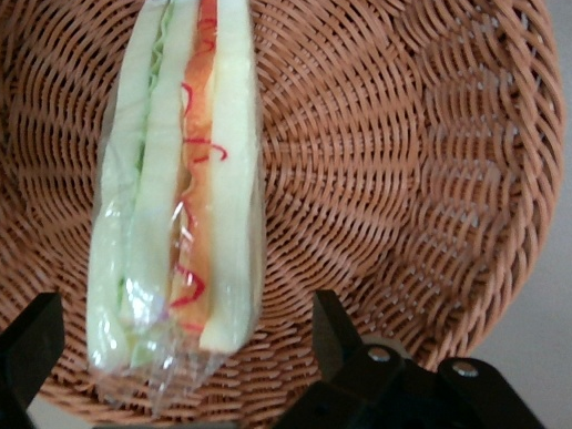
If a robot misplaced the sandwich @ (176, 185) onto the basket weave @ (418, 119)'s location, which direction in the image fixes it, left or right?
left
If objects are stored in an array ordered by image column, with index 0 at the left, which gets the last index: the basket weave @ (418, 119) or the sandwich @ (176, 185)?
the basket weave
